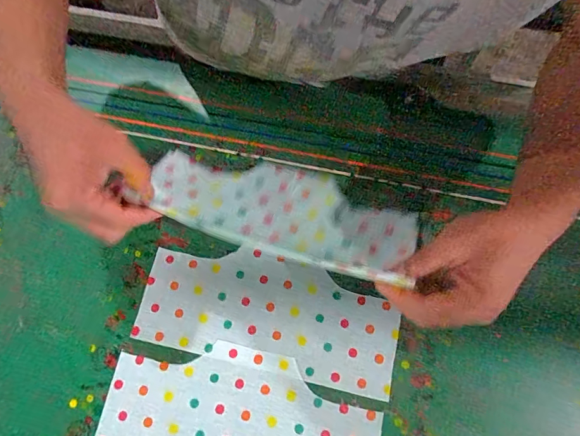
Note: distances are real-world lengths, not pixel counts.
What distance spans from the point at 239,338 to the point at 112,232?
176 millimetres

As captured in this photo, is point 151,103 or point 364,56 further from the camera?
point 151,103

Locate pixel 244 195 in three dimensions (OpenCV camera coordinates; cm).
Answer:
(-5.1, -2.5, 43.2)

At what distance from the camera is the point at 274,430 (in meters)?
0.40

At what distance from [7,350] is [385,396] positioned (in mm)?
421

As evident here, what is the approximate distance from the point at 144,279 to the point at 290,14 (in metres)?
0.32

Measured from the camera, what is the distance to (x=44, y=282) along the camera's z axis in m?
0.46

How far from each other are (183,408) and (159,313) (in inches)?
4.07

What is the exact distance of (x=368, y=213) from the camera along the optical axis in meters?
0.43

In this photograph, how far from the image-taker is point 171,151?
456mm

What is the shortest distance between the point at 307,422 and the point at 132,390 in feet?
0.62

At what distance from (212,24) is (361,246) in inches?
10.39

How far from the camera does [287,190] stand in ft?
1.47

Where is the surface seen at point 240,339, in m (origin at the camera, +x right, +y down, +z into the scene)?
(-0.055, 0.135, 0.431)

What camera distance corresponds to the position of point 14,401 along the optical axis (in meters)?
0.42

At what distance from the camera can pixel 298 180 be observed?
459 millimetres

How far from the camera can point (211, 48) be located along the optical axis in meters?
0.42

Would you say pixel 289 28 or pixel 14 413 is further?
pixel 14 413

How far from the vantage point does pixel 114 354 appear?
42.9 cm

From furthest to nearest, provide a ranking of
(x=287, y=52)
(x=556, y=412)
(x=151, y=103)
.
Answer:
(x=151, y=103) > (x=556, y=412) > (x=287, y=52)

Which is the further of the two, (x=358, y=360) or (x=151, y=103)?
(x=151, y=103)

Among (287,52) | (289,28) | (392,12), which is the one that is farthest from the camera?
(287,52)

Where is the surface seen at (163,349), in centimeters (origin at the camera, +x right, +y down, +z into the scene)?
(-14.0, 14.5, 43.1)
